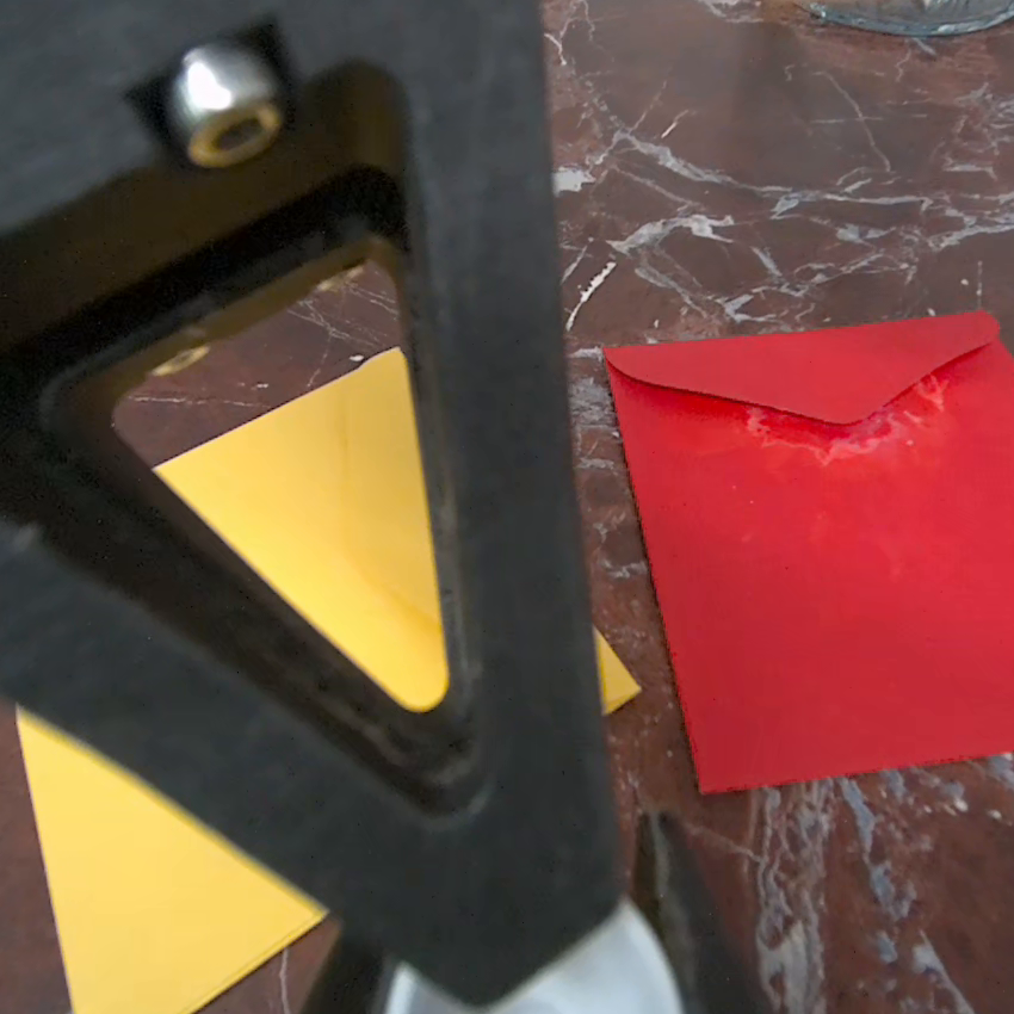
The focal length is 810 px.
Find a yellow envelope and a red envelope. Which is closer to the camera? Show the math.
Yellow envelope: at (175, 915), depth ~ 14.2 cm
Red envelope: at (907, 593), depth ~ 17.6 cm
Compare the depths: 14.2 < 17.6
Answer: yellow envelope
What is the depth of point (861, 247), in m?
0.26
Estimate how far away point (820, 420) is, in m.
0.20
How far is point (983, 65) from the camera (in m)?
0.33
